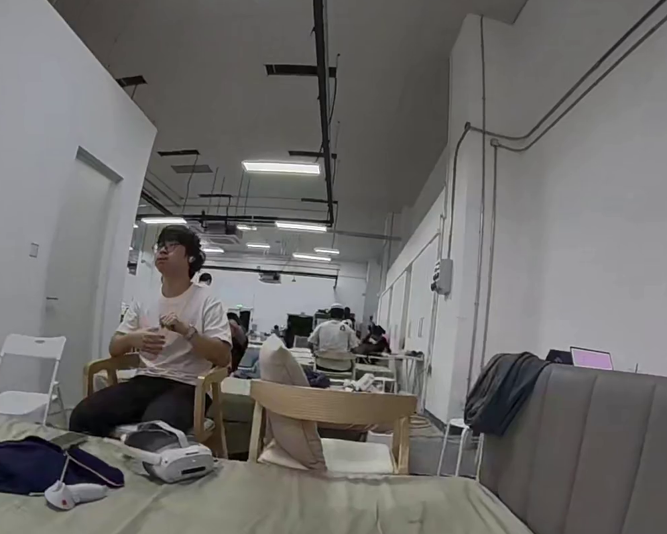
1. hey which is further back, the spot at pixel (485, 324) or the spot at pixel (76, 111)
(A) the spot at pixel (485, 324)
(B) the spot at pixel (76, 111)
(A) the spot at pixel (485, 324)
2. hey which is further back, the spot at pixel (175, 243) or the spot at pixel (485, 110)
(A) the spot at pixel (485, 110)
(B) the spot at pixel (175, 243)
(A) the spot at pixel (485, 110)
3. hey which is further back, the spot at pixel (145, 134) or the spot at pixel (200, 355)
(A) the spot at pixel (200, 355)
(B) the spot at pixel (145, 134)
(B) the spot at pixel (145, 134)
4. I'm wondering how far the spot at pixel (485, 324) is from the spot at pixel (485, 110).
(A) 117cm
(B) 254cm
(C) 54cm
(B) 254cm
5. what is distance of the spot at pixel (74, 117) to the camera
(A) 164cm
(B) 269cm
(B) 269cm
